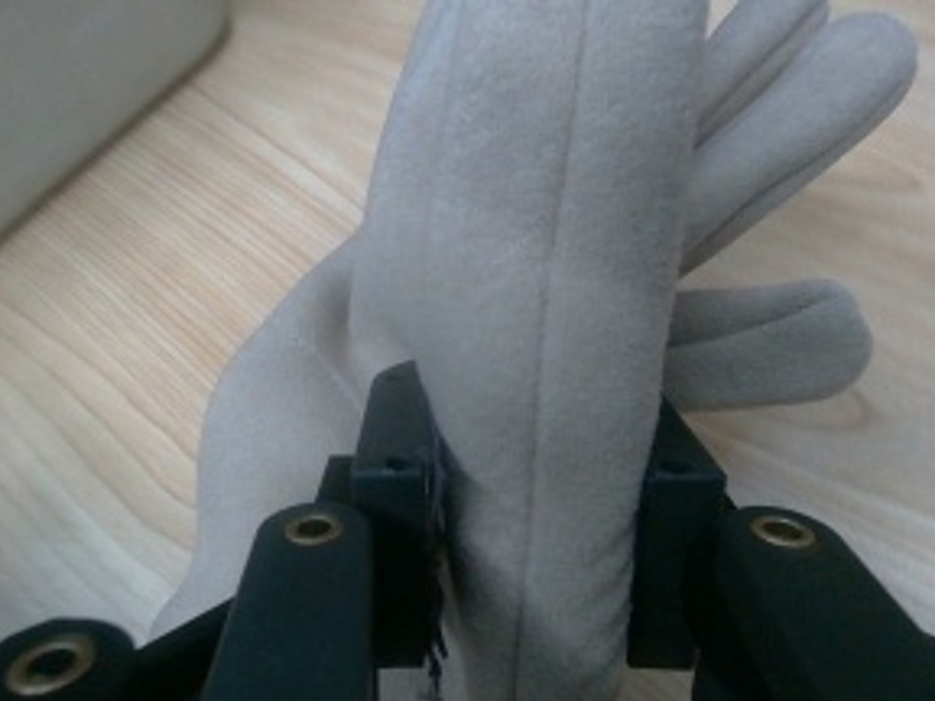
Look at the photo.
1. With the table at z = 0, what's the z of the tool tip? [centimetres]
4.5
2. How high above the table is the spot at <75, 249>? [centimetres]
0.0
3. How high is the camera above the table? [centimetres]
14.8
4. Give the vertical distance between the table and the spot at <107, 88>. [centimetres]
1.8
